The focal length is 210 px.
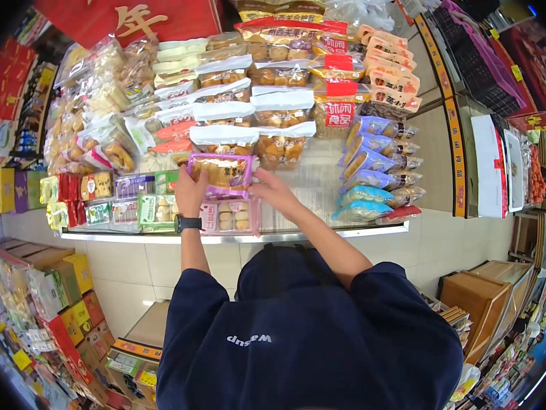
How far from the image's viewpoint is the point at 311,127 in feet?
1.761

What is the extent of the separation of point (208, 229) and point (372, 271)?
0.424m

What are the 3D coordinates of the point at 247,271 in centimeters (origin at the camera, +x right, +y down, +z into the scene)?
(-7.6, 19.6, 59.5)

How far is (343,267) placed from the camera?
424 millimetres

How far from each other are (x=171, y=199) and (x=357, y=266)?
0.522 m

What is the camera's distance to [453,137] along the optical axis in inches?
31.75

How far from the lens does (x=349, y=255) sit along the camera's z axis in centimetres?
42.1

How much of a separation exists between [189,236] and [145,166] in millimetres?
459

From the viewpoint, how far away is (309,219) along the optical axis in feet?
1.427

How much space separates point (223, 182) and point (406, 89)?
659 mm

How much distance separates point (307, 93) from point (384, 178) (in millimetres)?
329

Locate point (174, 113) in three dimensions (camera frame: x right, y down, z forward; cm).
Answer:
(-29.5, -27.4, 53.3)

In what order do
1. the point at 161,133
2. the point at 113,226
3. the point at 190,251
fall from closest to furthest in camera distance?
1. the point at 190,251
2. the point at 161,133
3. the point at 113,226

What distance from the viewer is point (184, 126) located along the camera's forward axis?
0.546 metres

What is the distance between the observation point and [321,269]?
48.1 cm

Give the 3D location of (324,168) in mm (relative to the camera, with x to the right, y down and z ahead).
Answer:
(177, -128, 706)

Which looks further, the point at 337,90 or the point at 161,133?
the point at 161,133

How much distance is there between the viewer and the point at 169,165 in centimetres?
69.8

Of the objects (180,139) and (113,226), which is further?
(113,226)

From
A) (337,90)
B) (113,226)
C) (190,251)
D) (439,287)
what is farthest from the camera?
(439,287)

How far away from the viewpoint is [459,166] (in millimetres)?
800

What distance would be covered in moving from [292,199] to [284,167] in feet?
0.767

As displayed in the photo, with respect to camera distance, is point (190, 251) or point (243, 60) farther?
point (243, 60)
